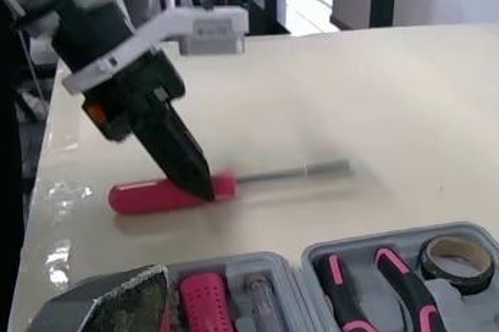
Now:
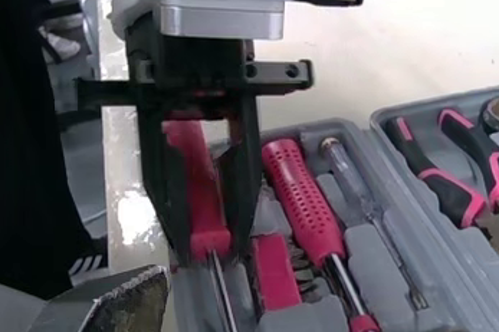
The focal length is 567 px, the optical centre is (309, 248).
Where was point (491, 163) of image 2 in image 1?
[421, 319]
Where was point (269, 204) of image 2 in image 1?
out of view
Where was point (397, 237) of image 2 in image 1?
out of view
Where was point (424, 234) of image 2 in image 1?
out of view
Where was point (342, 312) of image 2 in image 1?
out of view
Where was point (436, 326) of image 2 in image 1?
out of view
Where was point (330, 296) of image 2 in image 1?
out of view
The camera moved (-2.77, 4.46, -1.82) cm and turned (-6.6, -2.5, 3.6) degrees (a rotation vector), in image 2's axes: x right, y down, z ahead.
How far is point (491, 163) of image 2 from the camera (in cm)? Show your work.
In image 1: (421, 319)
Lens distortion: small
Corrected for the turn = (421, 319) rotated by (6.6, 2.5, -3.6) degrees = (448, 246)
Parallax in y = 246 − 163 = 83 px
Pixels from centre = 246 − 248 = -2 px
Depth = (focal length × move down − pixels from centre × move ahead) ÷ parallax = (567 × 4.46 − (-2) × (-1.82)) ÷ 83 = (2528.82 − 3.64) ÷ 83 = 2525.18 ÷ 83 = 30.4 cm
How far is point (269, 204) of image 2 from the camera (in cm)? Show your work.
In image 1: out of view, so can't triangulate
Depth by eye ≈ 28.4 cm
